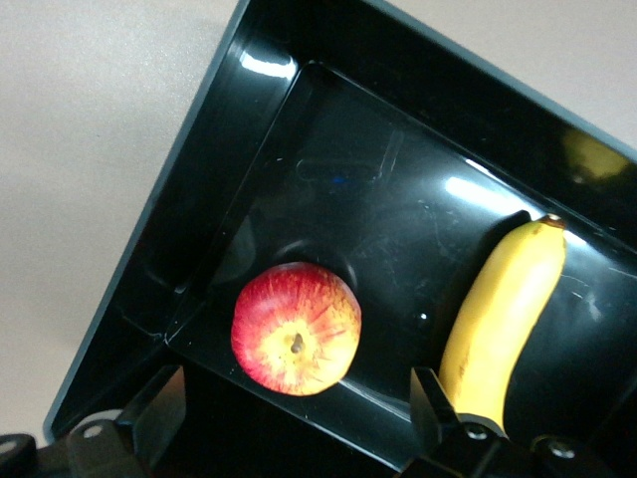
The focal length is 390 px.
For the tool tip to get to the banana at pixel column 512, row 289, move it 118 millimetres right, 31 millimetres up and 56 millimetres forward.
For the tool tip to get to the apple at pixel column 295, row 334, move it 4 millimetres left, 12 millimetres up and 38 millimetres forward.
